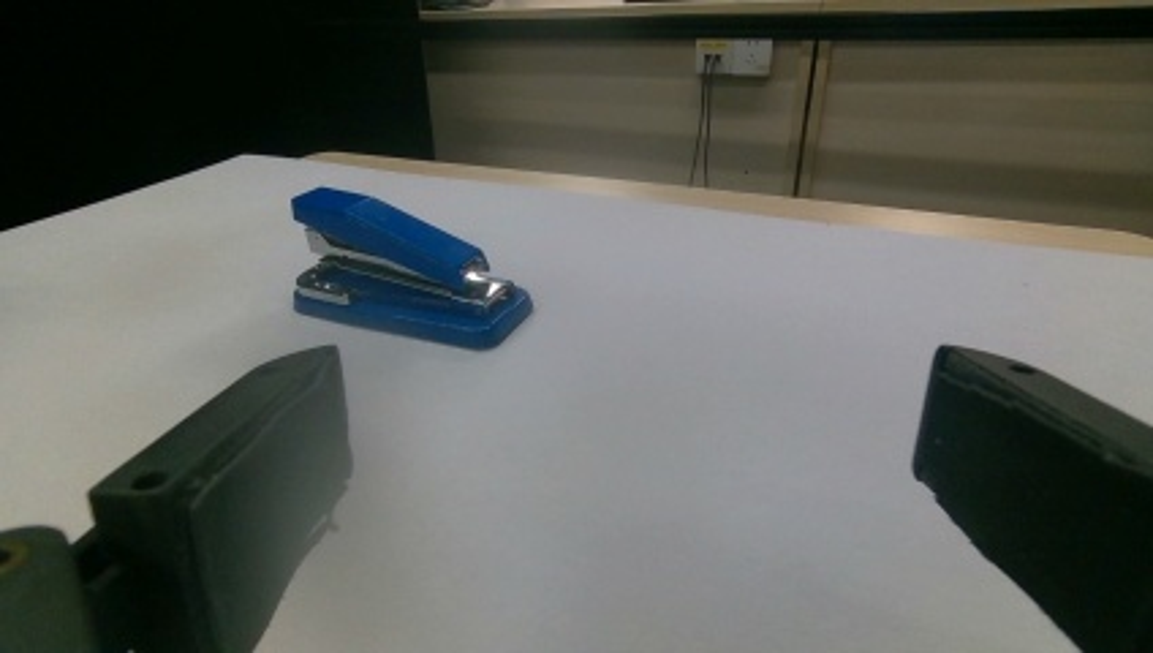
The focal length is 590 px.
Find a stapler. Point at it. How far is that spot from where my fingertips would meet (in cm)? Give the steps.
Where the fingertips would meet: pixel (622, 370), depth ≈ 11.2 cm
Stapler: pixel (398, 278), depth ≈ 30.7 cm
Forward = object depth − fingertip depth = 30.7 − 11.2 = 19.5 cm
Right of the fingertips ≈ -10.0 cm
Down from the fingertips ≈ -3.3 cm
Distance = √(forward² + right² + down²) = √(19.5² + (-10.0)² + (-3.3)²) = 22.2 cm
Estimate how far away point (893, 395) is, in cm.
23.8
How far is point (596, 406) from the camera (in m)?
0.244
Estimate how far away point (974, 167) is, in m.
1.265
